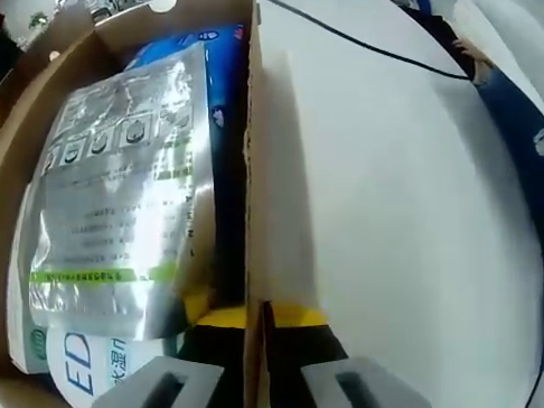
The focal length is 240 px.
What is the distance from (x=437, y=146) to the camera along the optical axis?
0.164 meters

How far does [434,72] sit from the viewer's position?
207 millimetres

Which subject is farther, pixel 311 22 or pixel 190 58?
pixel 311 22

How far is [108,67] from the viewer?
153 mm

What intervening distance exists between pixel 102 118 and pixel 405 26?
0.431 m

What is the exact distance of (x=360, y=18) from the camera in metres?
0.259

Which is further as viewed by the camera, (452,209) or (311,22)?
(311,22)

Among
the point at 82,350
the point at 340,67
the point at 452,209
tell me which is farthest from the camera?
the point at 340,67

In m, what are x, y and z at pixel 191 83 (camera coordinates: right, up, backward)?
(-0.041, 0.062, -0.106)

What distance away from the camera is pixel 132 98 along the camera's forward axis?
0.347 feet

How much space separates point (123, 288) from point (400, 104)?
240 mm

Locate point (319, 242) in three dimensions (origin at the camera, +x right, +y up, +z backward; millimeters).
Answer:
(29, -23, -139)

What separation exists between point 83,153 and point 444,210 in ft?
0.766

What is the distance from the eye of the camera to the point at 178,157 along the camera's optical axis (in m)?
0.088

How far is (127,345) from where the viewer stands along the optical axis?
0.062 m

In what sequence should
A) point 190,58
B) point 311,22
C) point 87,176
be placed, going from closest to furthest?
point 87,176 < point 190,58 < point 311,22

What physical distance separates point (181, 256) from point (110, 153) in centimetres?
6.3

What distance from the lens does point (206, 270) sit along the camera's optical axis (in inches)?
3.09

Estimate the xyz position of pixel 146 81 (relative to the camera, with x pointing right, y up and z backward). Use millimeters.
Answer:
(-73, 72, -111)

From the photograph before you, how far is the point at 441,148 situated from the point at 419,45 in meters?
0.202

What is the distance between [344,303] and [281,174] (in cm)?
9.1

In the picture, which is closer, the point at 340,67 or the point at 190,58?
the point at 190,58

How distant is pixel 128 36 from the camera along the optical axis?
0.457ft
